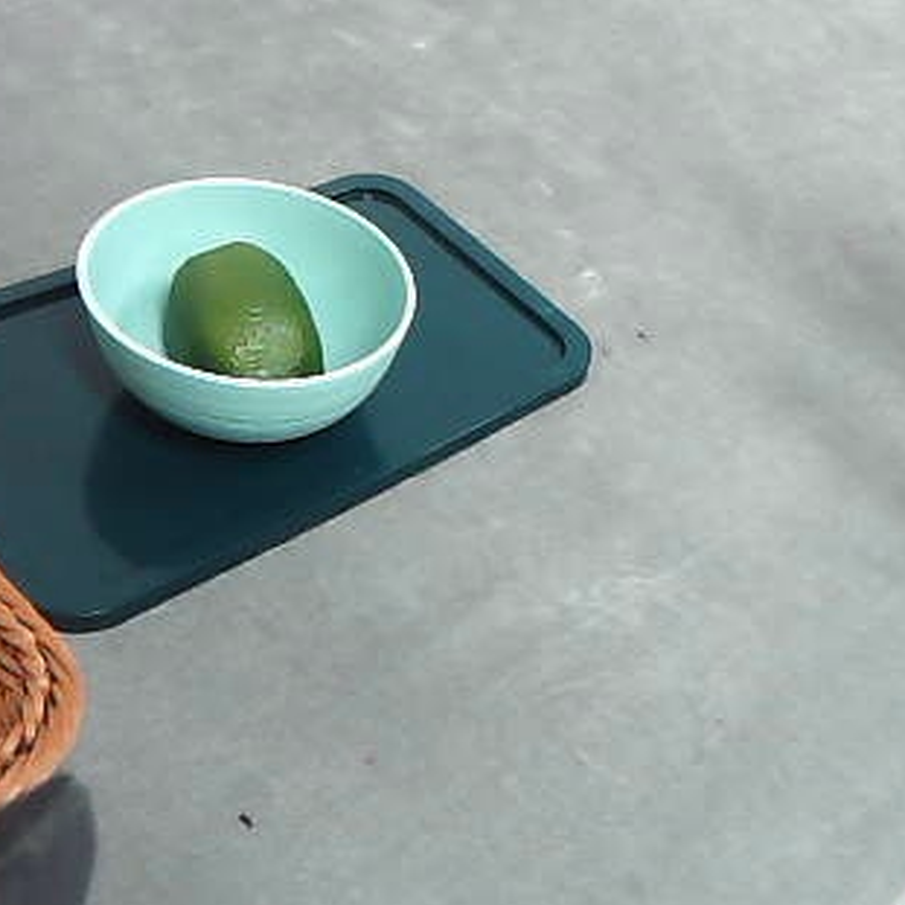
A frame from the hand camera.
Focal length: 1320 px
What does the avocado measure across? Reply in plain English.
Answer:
The width of the avocado is 5.3 centimeters.
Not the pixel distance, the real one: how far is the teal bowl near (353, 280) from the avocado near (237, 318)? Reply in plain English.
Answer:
The estimated distance from the avocado near (237, 318) to the teal bowl near (353, 280) is 5.7 centimeters.
